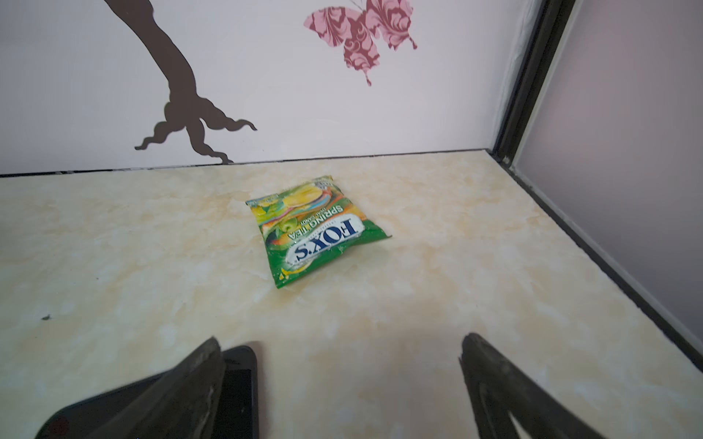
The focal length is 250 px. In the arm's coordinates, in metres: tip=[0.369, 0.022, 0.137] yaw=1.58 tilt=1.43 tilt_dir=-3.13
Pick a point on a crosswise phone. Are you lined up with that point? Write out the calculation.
Crosswise phone: pixel (240, 391)
Where the gripper would land if lowered vertically: below the picture
Error right in the picture: about -0.080 m
Error up in the picture: about 0.030 m
Picture right, in the arm's axes = (cos(yaw), sin(yaw)) = (cos(1.58), sin(1.58)) = (-0.009, 1.000)
Picture up, in the arm's axes = (-sin(yaw), cos(yaw)) = (-1.000, -0.009)
Move = error right * picture right + error up * picture up = -0.080 * (-0.009, 1.000) + 0.030 * (-1.000, -0.009) = (-0.029, -0.080) m
Goal = tip + move = (0.369, 0.022) + (-0.029, -0.080) = (0.340, -0.058) m
Distance to move = sqrt((-0.029)^2 + (-0.080)^2) = 0.085 m
Lined up (within 0.02 m)? 0.085 >= 0.02, so no
